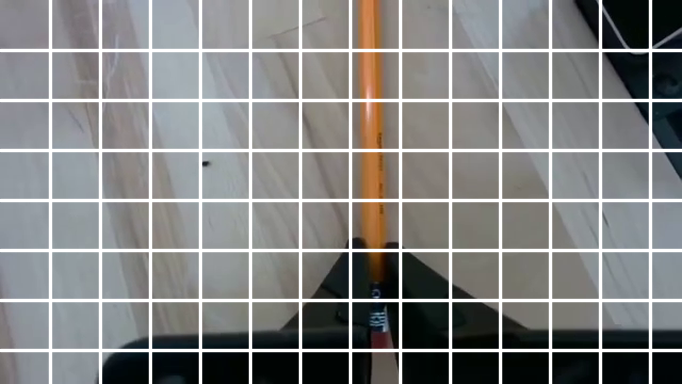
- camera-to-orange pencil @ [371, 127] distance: 4.3 in.
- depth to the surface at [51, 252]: 4.1 in.
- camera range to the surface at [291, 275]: 4.2 in.
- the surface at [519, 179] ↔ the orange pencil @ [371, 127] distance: 2.0 in.
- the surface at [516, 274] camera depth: 4.3 in.
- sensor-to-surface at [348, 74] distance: 4.5 in.
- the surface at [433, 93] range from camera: 4.5 in.
